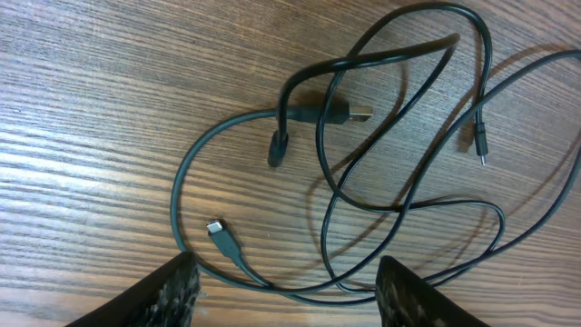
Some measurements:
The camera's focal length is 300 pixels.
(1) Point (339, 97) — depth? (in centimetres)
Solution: I'd say 15.9 centimetres.
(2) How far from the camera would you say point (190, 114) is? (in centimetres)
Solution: Maybe 14.6 centimetres.
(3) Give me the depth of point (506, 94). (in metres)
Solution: 0.184 metres.
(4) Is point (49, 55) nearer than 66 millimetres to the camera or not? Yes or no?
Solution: no
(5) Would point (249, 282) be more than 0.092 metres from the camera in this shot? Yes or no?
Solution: yes
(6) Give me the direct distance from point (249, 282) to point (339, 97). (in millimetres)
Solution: They're about 144 millimetres apart.
